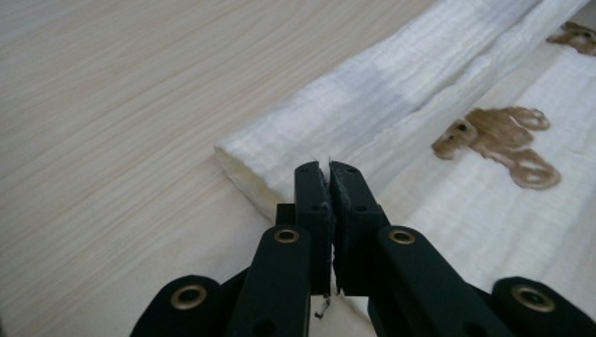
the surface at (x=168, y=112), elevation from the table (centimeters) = 0.0
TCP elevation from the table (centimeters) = 5.2
